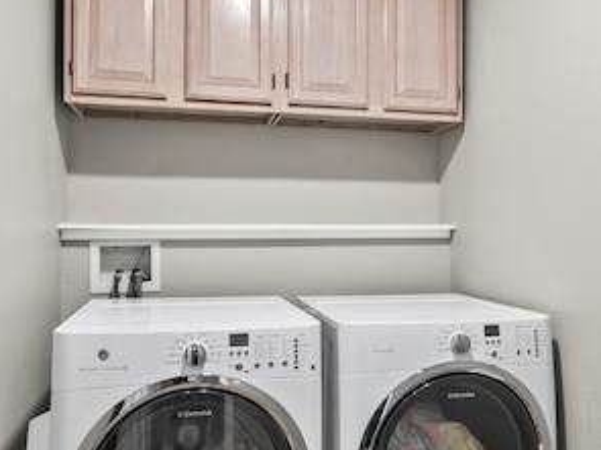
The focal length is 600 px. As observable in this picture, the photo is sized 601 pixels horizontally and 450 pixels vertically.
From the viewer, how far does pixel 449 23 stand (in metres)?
2.38

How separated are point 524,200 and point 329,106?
80 cm

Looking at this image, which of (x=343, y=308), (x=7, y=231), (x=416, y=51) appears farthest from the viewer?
(x=416, y=51)

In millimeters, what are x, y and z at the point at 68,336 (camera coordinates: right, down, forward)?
(-569, 281, 1538)

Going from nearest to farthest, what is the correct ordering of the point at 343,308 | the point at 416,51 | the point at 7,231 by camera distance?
the point at 7,231 → the point at 343,308 → the point at 416,51

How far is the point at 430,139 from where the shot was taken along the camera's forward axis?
2702 mm

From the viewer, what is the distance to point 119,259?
2443 millimetres

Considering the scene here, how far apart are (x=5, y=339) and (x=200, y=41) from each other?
3.94ft

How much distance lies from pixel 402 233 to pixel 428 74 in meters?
0.68

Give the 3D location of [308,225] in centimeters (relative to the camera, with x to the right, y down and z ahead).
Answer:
(4, 0, 257)

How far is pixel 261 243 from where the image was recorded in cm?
253

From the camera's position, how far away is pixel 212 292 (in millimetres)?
2481

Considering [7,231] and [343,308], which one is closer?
[7,231]

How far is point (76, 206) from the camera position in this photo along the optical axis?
2.41m

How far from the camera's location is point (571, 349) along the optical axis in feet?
5.68

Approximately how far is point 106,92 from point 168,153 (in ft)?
1.31

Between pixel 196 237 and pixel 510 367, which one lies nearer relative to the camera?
pixel 510 367

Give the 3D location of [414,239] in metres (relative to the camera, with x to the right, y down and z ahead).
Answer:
(0.52, 0.07, 2.64)

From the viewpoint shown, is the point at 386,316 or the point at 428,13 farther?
the point at 428,13

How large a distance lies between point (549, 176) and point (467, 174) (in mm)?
573

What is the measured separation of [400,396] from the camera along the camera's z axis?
164 cm

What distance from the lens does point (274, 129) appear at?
2574 millimetres

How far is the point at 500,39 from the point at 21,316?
1.82 m
